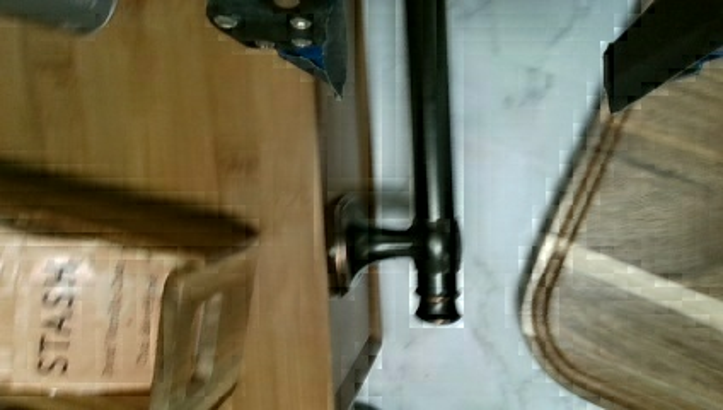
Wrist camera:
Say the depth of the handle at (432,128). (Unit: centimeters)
26.1 centimeters or so.
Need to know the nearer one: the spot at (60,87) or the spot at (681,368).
The spot at (60,87), I think.
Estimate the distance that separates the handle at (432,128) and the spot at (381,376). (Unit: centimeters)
roughly 19.4 centimeters
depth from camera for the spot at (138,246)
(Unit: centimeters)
About 20.2 centimeters from the camera.
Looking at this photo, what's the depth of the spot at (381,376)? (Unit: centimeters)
It's roughly 36.9 centimeters from the lens.
